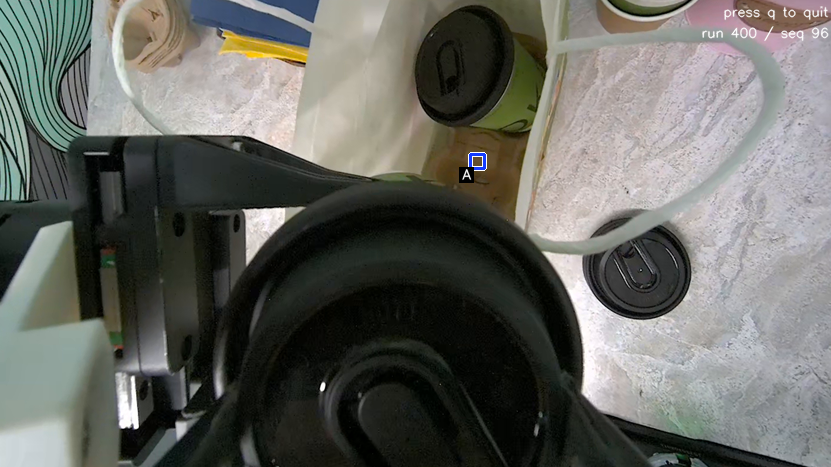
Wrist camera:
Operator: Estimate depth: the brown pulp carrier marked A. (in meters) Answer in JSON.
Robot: {"value_m": 0.405}
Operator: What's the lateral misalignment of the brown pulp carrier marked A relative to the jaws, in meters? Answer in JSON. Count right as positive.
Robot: {"right_m": 0.085}
